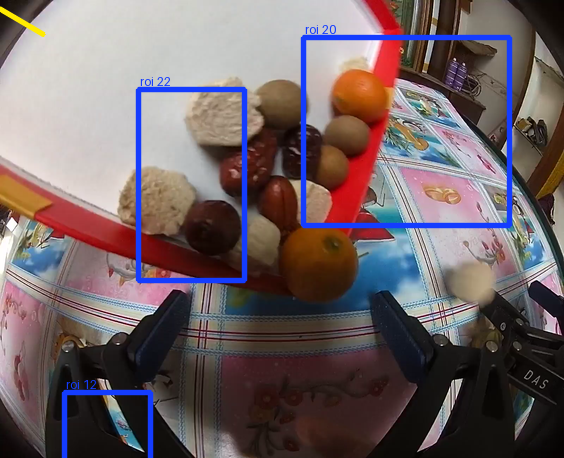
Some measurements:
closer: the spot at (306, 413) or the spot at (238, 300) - the spot at (306, 413)
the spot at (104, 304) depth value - 102 mm
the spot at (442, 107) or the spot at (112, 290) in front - the spot at (112, 290)
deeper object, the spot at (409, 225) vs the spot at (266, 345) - the spot at (409, 225)
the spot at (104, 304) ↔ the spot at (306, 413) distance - 137 mm
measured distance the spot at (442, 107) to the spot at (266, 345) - 546 mm
